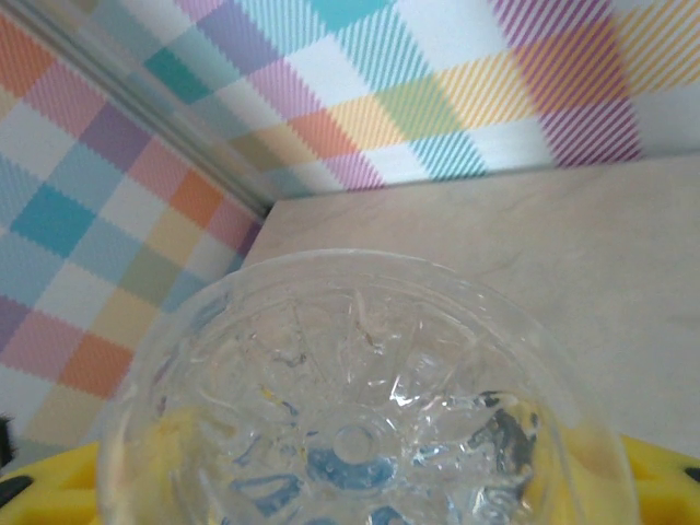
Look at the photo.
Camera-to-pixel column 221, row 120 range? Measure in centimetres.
72.1
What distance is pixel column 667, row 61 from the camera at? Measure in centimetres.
36.9
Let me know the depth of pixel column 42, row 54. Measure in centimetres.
64.6
